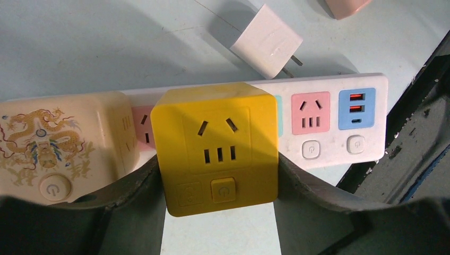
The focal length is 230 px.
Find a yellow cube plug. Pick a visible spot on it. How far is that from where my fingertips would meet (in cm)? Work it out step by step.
Where the fingertips would meet: pixel (222, 155), depth ≈ 14.9 cm
Yellow cube plug: pixel (214, 126), depth ≈ 10.6 cm
Ahead = object depth - fingertip depth = 10.6 - 14.9 = -4.3 cm
Right of the fingertips ≈ -0.3 cm
Down from the fingertips ≈ -1.9 cm
Straight-line distance = sqrt(ahead^2 + right^2 + down^2) = sqrt((-4.3)^2 + (-0.3)^2 + (-1.9)^2) = 4.7 cm
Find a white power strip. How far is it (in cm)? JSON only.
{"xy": [333, 106], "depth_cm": 19.1}
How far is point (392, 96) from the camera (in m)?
0.23
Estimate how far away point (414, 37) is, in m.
0.22
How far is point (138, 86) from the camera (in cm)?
19.5
